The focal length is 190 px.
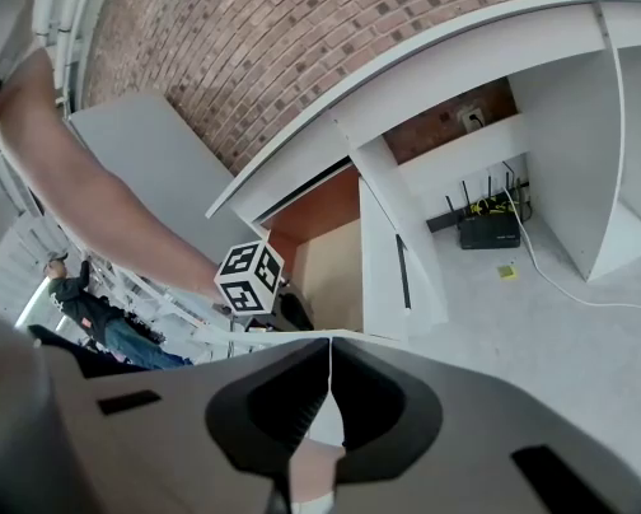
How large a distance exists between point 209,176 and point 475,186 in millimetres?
1207

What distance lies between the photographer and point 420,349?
2.014ft

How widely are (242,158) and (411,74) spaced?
3.166 feet

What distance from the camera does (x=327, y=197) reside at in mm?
392

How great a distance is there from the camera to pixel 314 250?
0.502 m

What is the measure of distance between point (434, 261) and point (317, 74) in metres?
0.854

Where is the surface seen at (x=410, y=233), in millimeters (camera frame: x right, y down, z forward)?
(214, -55, 429)

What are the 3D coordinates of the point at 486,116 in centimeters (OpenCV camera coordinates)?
(63.0, -53.8, 47.8)

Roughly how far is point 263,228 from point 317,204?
6.86 inches

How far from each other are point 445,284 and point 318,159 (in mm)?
699

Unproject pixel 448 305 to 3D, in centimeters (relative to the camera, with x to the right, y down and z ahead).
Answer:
(48.1, 19.2, 63.5)

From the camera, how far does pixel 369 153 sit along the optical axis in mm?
345

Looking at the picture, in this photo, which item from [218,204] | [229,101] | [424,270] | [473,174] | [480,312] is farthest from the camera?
[229,101]

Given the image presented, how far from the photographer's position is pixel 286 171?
1.098 ft

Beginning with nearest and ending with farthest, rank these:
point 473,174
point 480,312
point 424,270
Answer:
1. point 424,270
2. point 480,312
3. point 473,174

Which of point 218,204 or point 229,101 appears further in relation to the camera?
point 229,101

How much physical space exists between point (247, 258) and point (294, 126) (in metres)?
0.179

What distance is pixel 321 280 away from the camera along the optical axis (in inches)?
17.22

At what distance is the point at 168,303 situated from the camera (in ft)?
3.142

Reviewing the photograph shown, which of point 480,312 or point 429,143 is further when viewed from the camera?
point 429,143

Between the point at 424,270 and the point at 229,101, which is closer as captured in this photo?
the point at 424,270

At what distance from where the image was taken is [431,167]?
2.044 feet

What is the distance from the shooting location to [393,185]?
0.452 meters
